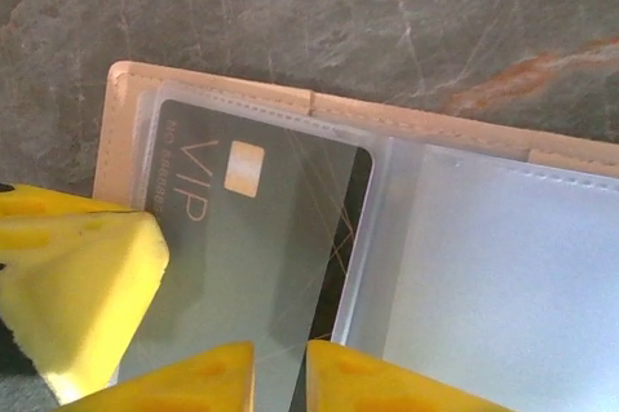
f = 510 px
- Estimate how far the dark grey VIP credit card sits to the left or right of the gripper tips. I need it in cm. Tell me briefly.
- Maybe 0.6 cm to the left.
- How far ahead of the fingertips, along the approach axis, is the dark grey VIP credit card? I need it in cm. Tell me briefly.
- Looks like 3.2 cm.
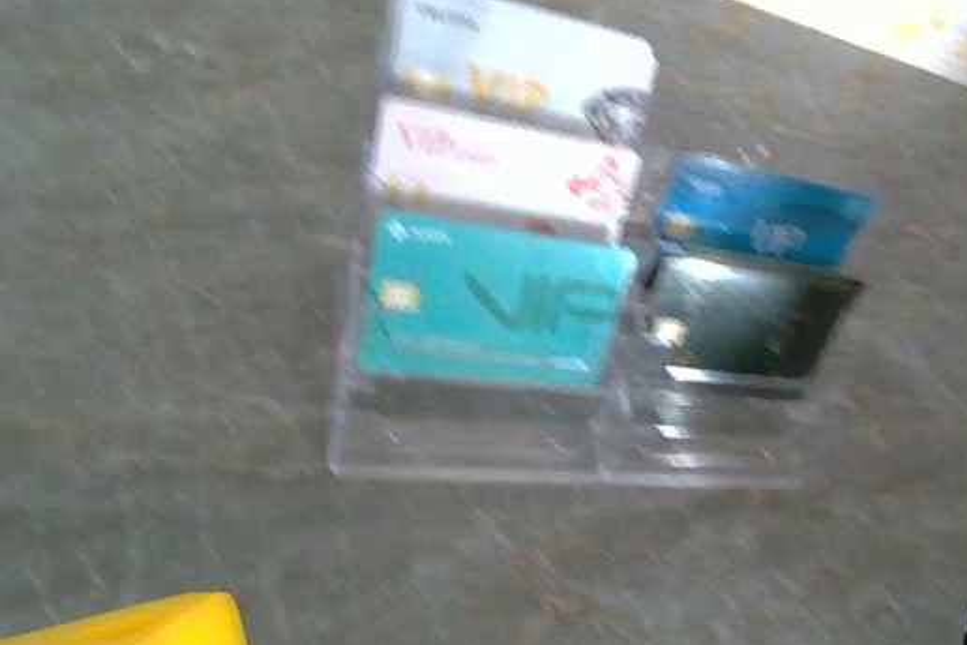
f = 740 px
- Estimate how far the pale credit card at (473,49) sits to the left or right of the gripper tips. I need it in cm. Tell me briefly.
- Maybe 4.0 cm to the left.
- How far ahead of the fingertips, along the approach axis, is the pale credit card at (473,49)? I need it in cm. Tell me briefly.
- Looks like 17.6 cm.
